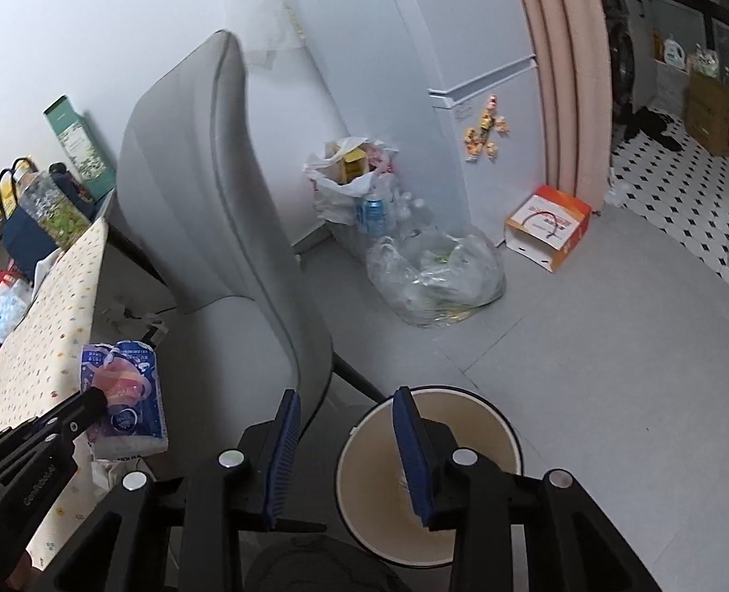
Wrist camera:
From where the picture was taken, the orange-white box seen at (547, 222) is about 92.0 centimeters away.
Measured from the camera, the bin seen at (500, 424) is 36.4 centimeters away.
The difference in camera distance, the point at (284, 335) minus the wrapper seen at (128, 389), is 25.3 centimeters.
The distance from the camera to the white fridge seen at (477, 50) is 59.3 centimeters.
Looking through the camera, the point at (329, 575) is about 24.0 centimeters away.
From where the picture was taken, the point at (157, 298) is about 106.7 centimeters away.
